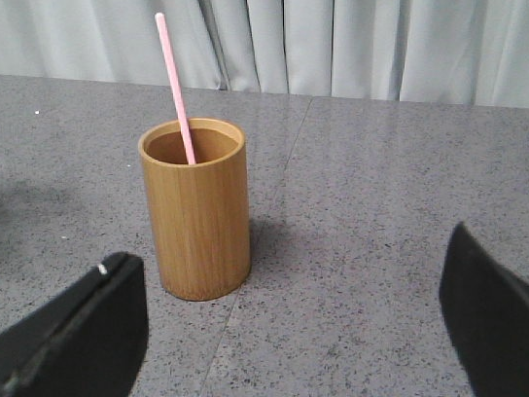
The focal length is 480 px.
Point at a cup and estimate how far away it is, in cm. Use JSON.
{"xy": [198, 204], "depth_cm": 35.1}
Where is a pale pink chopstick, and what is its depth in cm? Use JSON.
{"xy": [168, 54], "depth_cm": 38.5}
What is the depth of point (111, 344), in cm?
9.6
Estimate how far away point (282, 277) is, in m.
0.421
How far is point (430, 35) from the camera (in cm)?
70.5
